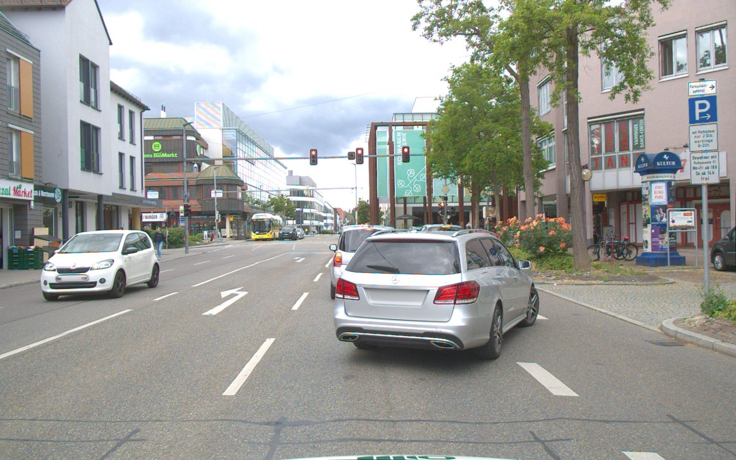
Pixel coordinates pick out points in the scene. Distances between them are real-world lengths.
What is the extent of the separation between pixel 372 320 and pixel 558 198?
34.4m

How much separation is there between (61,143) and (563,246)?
2327 cm

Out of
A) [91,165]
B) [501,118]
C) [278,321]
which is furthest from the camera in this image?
[91,165]

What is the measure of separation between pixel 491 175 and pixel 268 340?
25641mm

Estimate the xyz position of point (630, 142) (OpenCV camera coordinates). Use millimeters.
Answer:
(14116, -4383, 34098)

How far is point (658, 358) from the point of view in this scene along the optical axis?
752 cm

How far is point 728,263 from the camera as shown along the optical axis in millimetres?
20760

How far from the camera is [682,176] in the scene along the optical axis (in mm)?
31943

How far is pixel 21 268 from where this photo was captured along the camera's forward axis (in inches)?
985

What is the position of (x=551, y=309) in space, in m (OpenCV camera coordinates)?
(3.49, 1.57, 12.19)

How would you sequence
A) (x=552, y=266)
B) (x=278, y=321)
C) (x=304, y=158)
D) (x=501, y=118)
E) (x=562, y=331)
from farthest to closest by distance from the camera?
(x=304, y=158)
(x=501, y=118)
(x=552, y=266)
(x=278, y=321)
(x=562, y=331)

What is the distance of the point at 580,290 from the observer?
15302 mm

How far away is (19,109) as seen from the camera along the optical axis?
25136 mm

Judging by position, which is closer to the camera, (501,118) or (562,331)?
(562,331)

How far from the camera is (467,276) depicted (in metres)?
6.56

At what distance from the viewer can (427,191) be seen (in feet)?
244

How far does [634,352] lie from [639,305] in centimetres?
507

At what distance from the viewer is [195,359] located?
288 inches

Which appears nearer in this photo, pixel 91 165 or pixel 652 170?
pixel 652 170

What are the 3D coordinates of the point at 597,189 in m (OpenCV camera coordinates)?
(13.47, -2.11, 37.25)

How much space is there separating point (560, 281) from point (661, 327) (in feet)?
23.2

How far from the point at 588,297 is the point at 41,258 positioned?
21.5m
